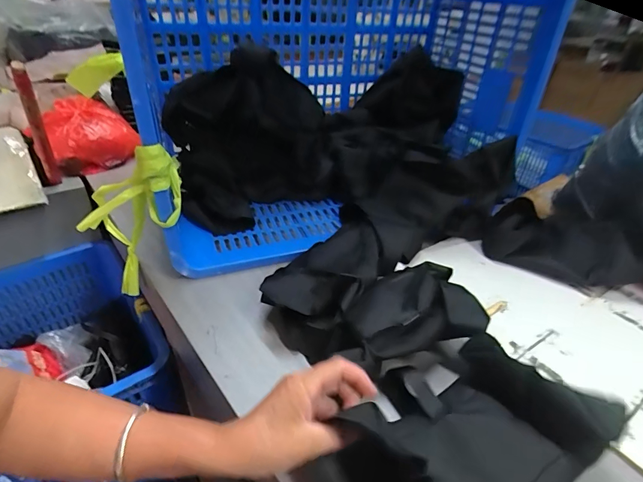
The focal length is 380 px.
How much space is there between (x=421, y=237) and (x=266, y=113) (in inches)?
12.96

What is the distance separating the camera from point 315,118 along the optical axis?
68.1 cm

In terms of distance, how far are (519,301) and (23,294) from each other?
945 mm

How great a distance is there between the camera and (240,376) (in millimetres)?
440

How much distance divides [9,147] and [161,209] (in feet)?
2.14

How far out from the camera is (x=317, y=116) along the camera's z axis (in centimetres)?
68.7

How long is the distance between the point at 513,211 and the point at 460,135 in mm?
212

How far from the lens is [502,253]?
620 mm

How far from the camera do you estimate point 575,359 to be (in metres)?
0.47

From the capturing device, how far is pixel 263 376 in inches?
17.29

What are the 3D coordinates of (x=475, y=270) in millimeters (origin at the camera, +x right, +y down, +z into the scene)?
(244, 47, 595)

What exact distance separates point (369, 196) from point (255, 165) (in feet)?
0.70

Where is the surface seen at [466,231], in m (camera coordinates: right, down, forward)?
(0.253, -0.016, 0.656)

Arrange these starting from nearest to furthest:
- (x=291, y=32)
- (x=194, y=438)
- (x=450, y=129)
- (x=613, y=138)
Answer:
(x=194, y=438) → (x=613, y=138) → (x=291, y=32) → (x=450, y=129)

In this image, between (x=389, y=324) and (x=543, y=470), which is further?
(x=389, y=324)

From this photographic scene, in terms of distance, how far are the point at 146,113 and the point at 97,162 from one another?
0.50 m

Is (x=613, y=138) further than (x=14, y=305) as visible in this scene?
No

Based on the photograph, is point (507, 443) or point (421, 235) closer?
point (507, 443)

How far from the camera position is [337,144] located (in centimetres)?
70.6

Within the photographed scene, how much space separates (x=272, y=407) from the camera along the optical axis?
0.33 meters

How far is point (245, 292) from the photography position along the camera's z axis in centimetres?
55.4

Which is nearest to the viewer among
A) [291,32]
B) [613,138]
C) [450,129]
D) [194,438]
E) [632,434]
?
[194,438]

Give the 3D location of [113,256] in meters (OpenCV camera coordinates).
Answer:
(-0.460, 0.034, 0.832)
